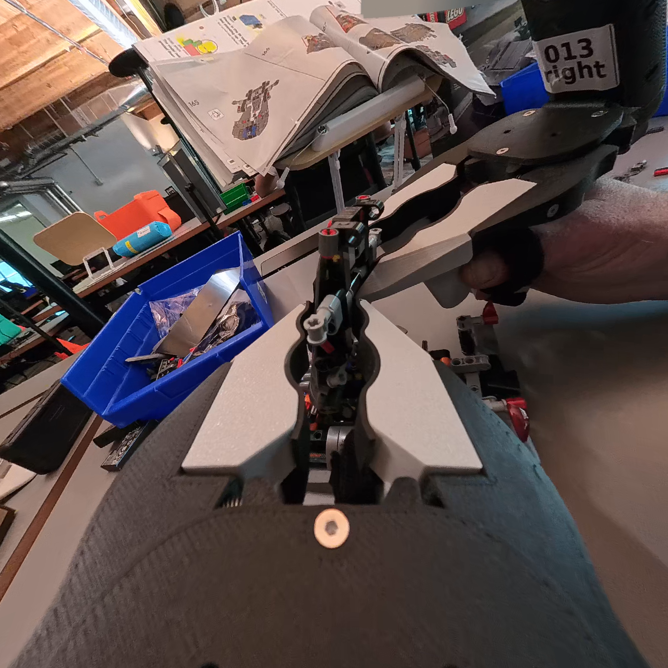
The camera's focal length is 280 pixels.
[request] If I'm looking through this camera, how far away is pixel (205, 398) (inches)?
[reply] around 3 inches
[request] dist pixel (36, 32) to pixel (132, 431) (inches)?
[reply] around 251 inches
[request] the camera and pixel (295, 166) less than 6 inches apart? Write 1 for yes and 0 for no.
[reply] 0
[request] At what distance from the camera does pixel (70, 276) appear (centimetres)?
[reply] around 296 centimetres
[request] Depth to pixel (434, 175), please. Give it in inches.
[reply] around 7 inches
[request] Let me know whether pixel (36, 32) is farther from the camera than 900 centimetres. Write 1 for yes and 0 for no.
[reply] 0
